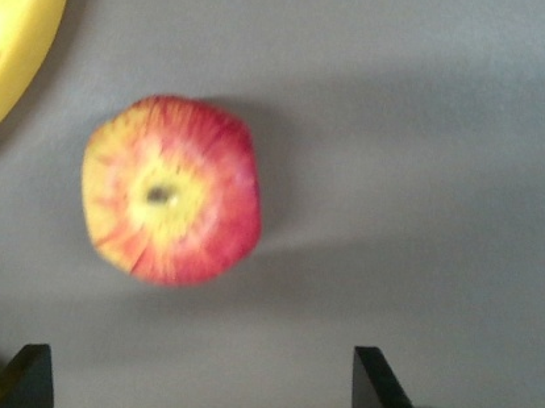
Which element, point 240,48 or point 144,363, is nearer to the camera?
point 240,48

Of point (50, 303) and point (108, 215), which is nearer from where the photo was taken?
point (108, 215)

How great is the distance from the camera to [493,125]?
0.23 m

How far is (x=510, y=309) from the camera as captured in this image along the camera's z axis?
249 mm

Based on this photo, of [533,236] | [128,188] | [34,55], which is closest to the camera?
[128,188]

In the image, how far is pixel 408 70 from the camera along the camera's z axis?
8.93 inches

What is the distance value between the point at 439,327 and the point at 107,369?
16.0 centimetres

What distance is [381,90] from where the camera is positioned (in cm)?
22.8

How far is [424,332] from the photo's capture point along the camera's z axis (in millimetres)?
249

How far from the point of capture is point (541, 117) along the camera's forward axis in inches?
9.20

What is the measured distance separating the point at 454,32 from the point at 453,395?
170mm

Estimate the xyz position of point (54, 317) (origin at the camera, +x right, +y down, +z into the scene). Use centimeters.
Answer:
(-10.4, 5.4, 23.9)

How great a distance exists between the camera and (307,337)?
0.810 ft

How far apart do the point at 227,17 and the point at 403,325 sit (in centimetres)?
16.3

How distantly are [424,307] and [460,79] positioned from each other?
0.346 feet

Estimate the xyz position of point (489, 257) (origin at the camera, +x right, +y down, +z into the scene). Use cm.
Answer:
(10.0, 2.4, 24.4)

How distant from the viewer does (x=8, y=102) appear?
200 millimetres

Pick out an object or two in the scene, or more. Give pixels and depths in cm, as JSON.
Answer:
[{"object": "apple", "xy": [173, 191], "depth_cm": 16.7}]
